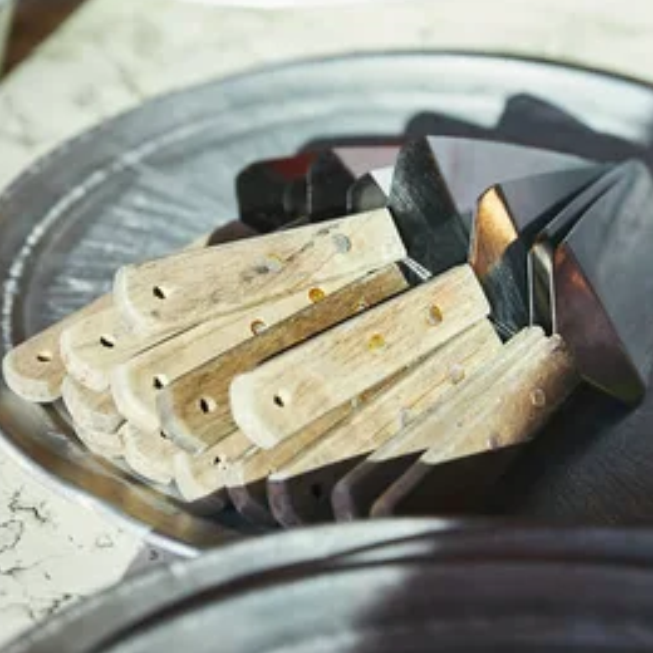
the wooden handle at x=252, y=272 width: 2.1 cm
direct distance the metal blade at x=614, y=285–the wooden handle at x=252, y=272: 12.8 cm
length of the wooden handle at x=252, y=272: 9.5 cm
